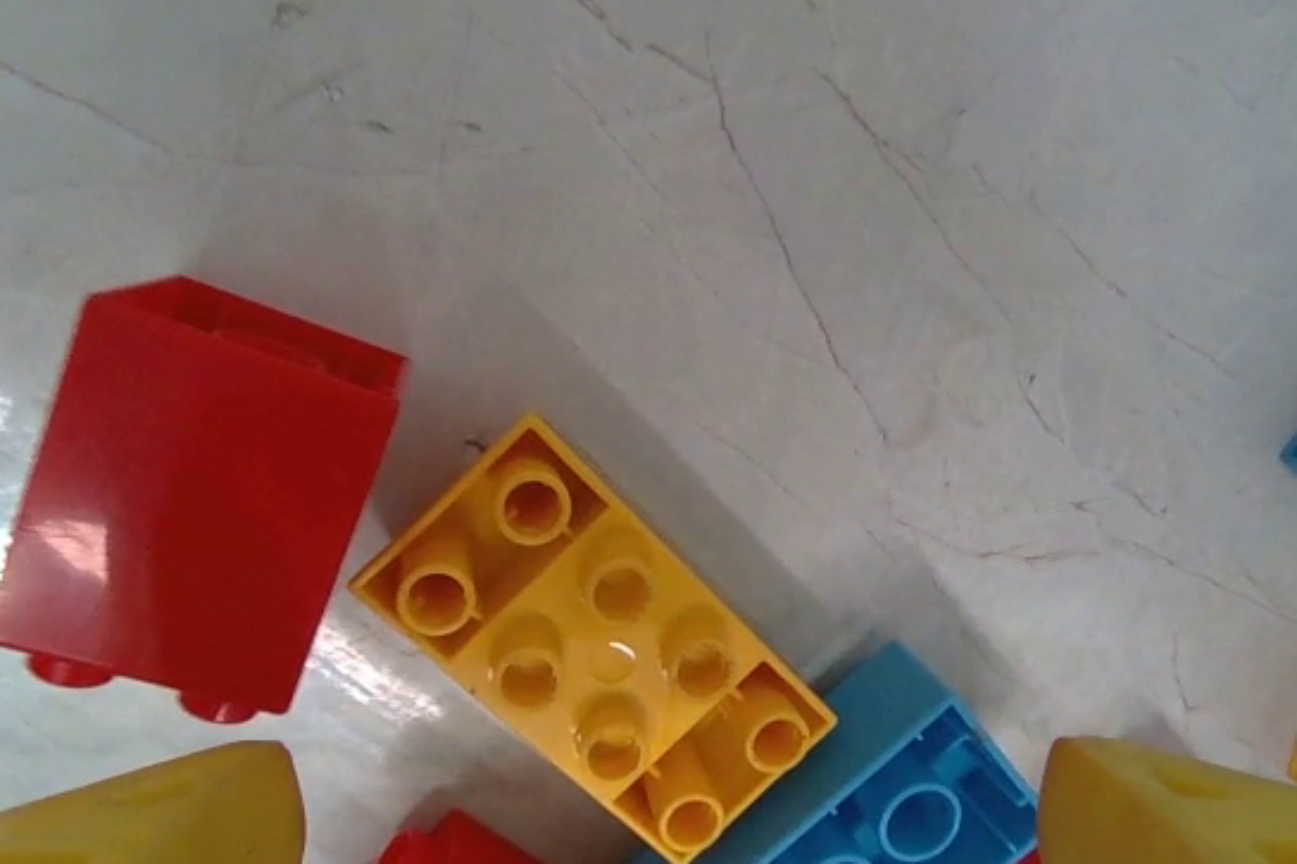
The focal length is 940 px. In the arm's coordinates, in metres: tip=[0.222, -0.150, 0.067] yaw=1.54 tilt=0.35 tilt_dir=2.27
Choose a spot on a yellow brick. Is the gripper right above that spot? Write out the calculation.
Yellow brick: pixel (596, 662)
Spot straight below the gripper: (601, 654)
Offset right in the image ≈ 0.000 m
Offset up in the image ≈ -0.001 m
Image right, in the arm's axes = (cos(yaw), sin(yaw)) = (cos(1.54), sin(1.54)) = (0.031, 1.000)
Image up, in the arm's axes = (-sin(yaw), cos(yaw)) = (-1.000, 0.031)
Move = offset right · image right + offset up · image up = 0.000 · (0.031, 1.000) + (-0.001) · (-1.000, 0.031) = (0.001, 0.000) m
New position = tip + move = (0.222, -0.150) + (0.001, 0.000) = (0.223, -0.150) m
Distance to move = √(0.001² + 0.000²) = 0.001 m
Lined up (within 0.02 m)? 0.001 < 0.02, so yes
